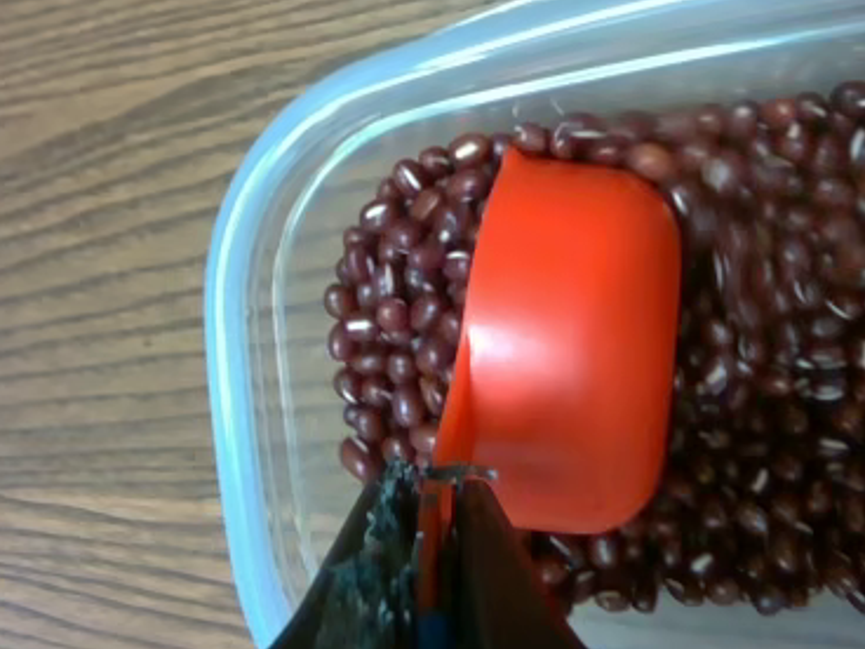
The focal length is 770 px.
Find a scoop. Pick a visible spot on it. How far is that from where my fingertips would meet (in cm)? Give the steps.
Where the fingertips would meet: pixel (448, 517), depth: about 9.5 cm
Scoop: pixel (558, 396), depth: about 11.7 cm
Ahead = object depth - fingertip depth = 11.7 - 9.5 = 2.2 cm
Right of the fingertips: about 1.7 cm
Down from the fingertips: about -1.0 cm
Distance = sqrt(ahead^2 + right^2 + down^2) = sqrt(2.2^2 + 1.7^2 + (-1.0)^2) = 3.0 cm
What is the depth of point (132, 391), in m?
0.224
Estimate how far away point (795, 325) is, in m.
0.134
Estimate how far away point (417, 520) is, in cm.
7.9
